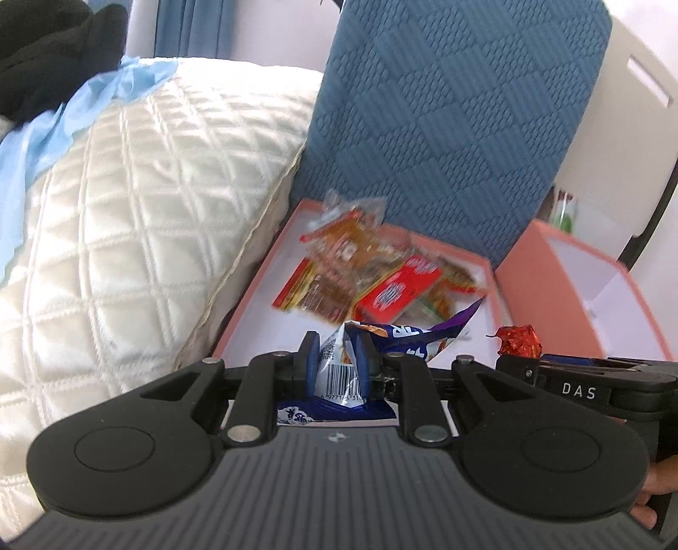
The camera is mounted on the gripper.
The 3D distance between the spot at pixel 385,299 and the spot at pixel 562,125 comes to 34.7 centimeters.
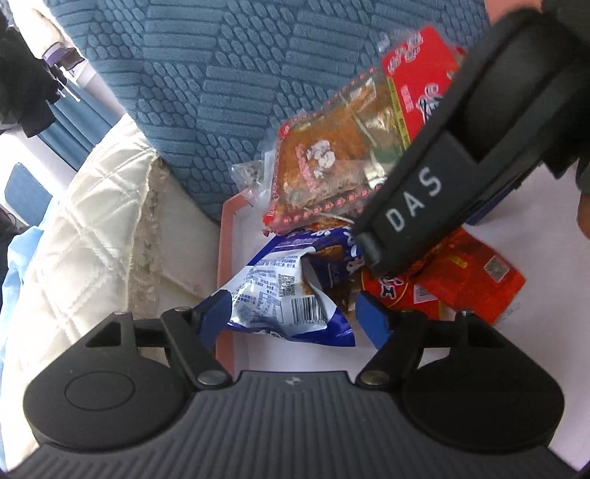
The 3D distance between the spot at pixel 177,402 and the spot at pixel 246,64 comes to 23.8 centimeters.
